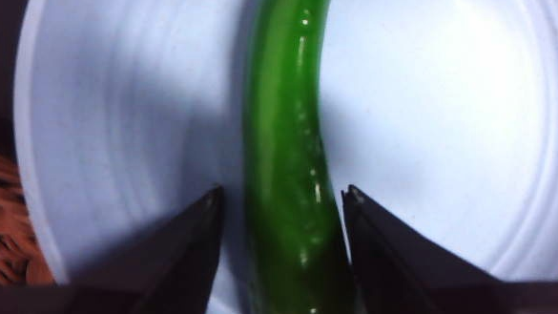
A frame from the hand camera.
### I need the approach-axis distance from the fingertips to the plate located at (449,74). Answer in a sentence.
The forward distance from the fingertips along the gripper's axis to the plate located at (449,74) is 46 mm.

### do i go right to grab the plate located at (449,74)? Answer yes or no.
Yes.

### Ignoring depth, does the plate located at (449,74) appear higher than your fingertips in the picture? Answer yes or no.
Yes.

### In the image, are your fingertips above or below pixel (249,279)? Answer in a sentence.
The fingertips appear above pixel (249,279) in the image.

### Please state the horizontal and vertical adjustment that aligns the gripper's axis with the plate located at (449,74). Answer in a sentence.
In the gripper's own frame, pointing the fingers straight at the plate located at (449,74) calls for a shift of 63 mm to the right and 27 mm up.

